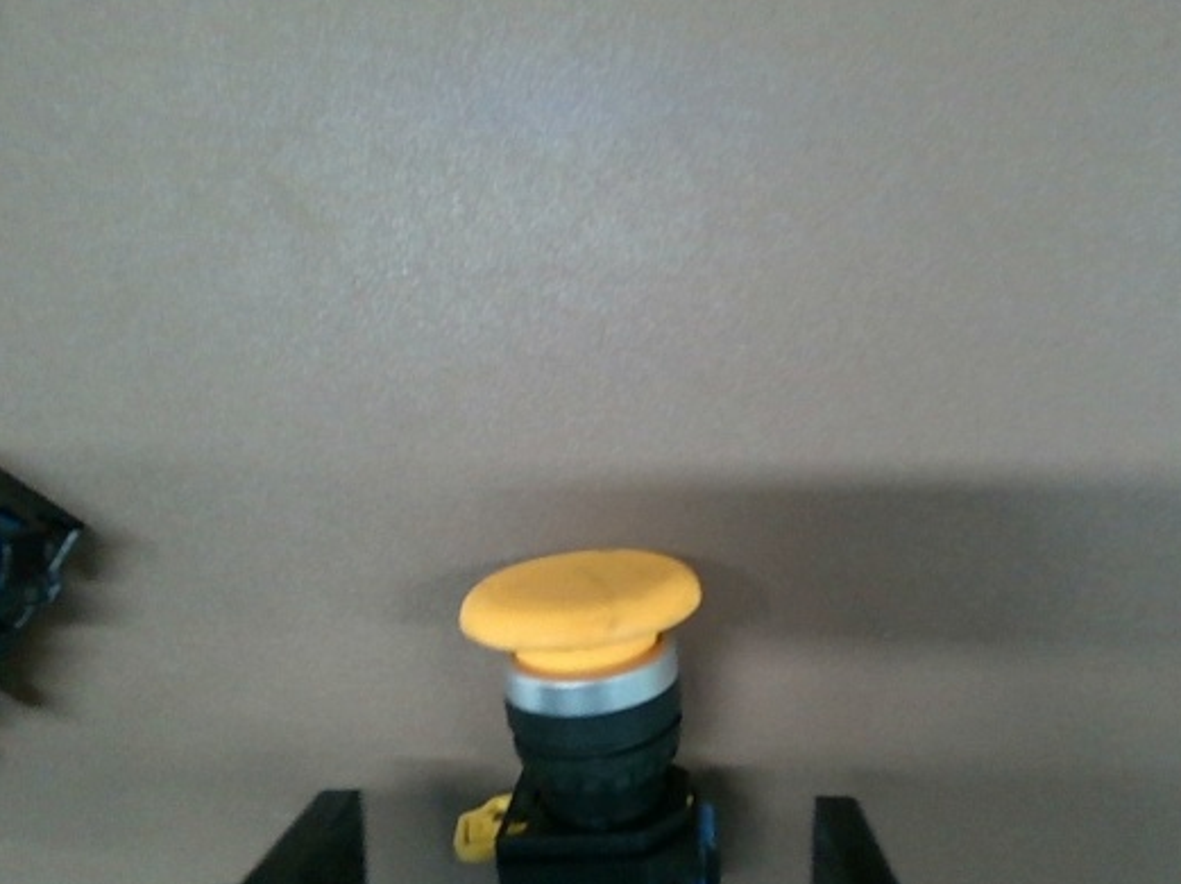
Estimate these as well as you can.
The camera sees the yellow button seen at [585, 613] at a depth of 13.4 centimetres.
